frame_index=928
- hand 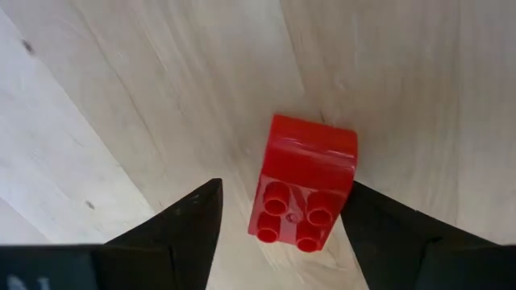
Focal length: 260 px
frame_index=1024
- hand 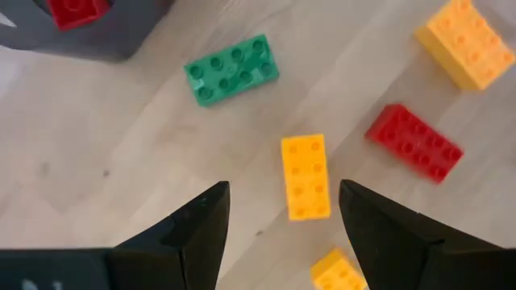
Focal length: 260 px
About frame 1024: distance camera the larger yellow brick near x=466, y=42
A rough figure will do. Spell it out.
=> eighteen centimetres
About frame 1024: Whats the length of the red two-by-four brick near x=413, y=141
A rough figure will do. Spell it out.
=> seven centimetres
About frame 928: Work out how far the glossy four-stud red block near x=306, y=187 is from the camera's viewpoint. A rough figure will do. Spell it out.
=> nine centimetres
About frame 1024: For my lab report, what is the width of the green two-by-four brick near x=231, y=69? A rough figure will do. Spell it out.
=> three centimetres
